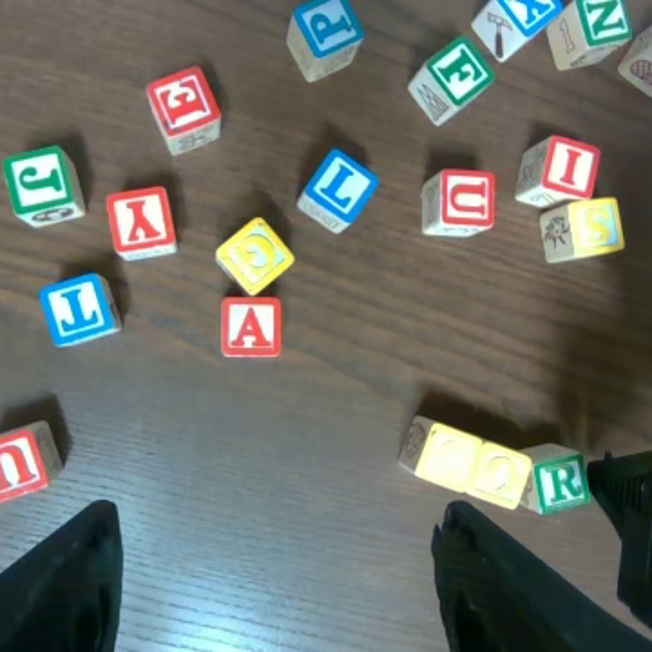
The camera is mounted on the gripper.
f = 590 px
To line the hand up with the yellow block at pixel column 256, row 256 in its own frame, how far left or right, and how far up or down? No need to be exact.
It's 1 centimeter left and 3 centimeters down.
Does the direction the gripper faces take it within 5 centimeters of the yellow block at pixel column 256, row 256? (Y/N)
Y
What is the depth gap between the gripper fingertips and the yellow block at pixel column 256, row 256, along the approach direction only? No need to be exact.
Around 22 centimeters forward.
